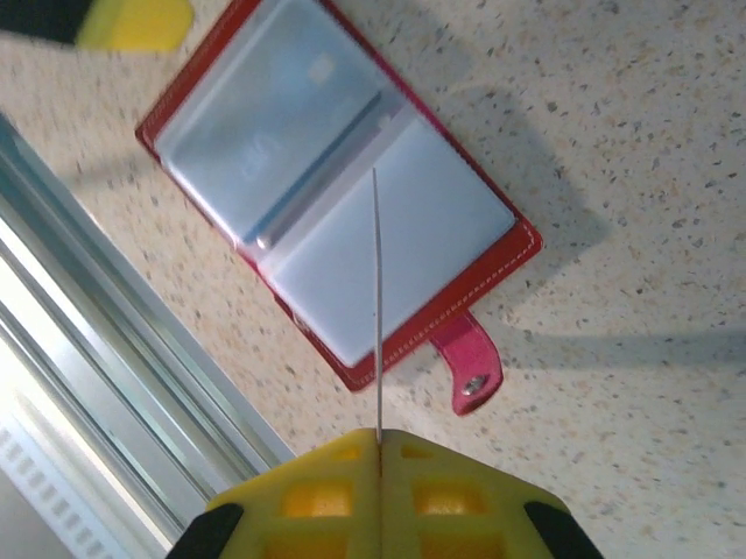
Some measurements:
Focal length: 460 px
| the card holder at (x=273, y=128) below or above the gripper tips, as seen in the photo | above |
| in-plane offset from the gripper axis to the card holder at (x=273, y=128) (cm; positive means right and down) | [-4.3, -4.7] |
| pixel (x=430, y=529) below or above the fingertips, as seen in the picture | below |
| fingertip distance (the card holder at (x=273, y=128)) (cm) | 14.2 |
